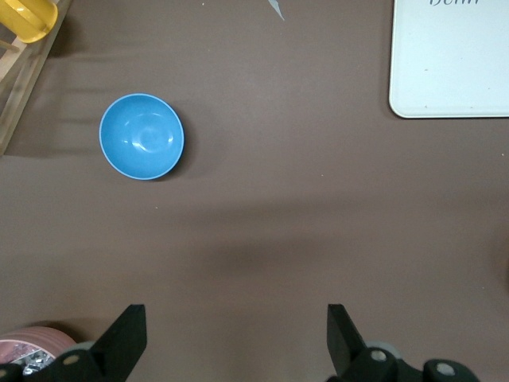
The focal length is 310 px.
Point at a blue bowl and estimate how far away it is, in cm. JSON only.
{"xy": [140, 129], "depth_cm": 51.9}
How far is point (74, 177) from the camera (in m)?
0.546
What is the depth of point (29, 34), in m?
0.444
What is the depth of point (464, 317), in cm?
58.7
